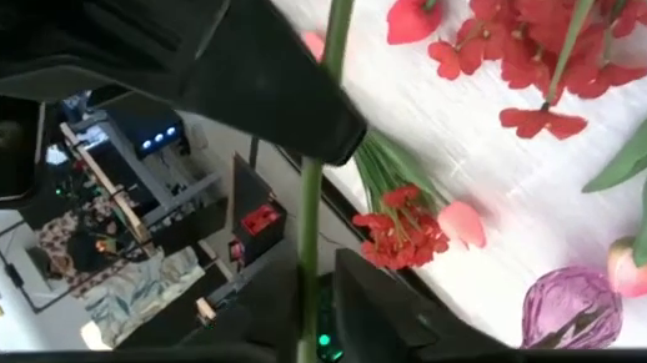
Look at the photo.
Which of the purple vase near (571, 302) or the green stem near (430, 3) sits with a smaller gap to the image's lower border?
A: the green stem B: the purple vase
B
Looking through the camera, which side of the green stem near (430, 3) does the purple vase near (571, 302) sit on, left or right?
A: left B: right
B
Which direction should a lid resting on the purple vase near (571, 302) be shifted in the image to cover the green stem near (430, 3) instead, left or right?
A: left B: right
A
